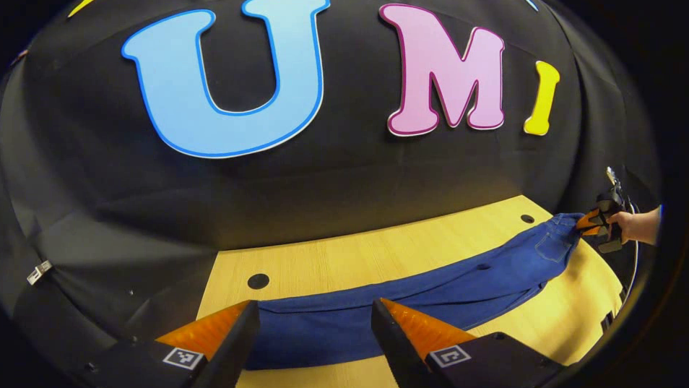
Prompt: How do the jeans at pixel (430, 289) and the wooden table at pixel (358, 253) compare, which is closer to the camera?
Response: jeans

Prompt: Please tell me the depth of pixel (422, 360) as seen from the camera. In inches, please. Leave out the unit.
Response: 2.7

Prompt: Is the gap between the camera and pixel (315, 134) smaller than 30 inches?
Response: Yep

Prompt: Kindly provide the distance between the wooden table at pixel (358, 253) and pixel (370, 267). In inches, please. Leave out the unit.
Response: 2.3

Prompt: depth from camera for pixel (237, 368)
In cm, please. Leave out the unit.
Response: 7.6

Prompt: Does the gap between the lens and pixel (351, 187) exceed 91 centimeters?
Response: Nope

